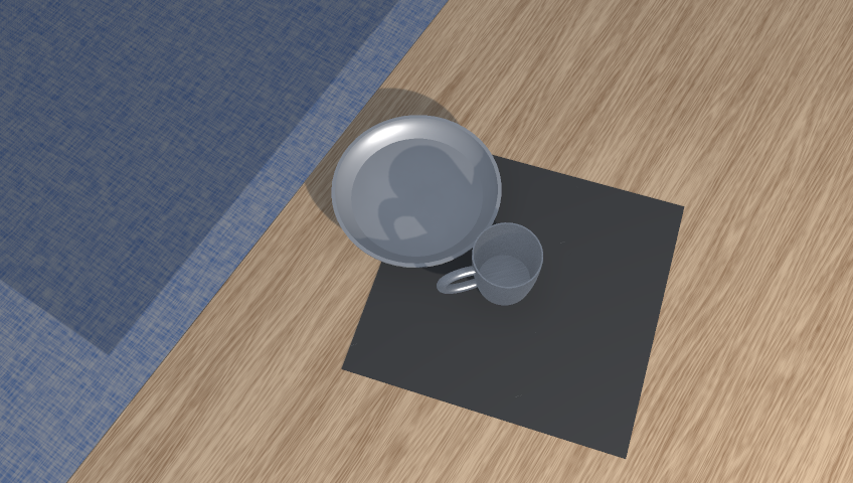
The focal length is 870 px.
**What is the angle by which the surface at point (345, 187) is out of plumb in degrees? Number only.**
50

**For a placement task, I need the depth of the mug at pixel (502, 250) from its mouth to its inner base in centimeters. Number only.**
6.7

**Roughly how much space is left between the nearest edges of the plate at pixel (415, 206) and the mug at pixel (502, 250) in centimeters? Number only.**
1.0

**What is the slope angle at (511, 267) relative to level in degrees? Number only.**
0

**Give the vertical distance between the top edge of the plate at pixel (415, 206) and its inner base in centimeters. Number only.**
1.9

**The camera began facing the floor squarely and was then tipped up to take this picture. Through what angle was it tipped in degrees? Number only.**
24

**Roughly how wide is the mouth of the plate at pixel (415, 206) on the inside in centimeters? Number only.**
18.0

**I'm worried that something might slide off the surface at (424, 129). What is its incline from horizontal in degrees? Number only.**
43

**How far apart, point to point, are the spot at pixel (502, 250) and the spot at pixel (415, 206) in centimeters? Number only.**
11.0

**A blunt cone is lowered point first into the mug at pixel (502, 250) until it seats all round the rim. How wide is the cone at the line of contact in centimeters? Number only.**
6.9

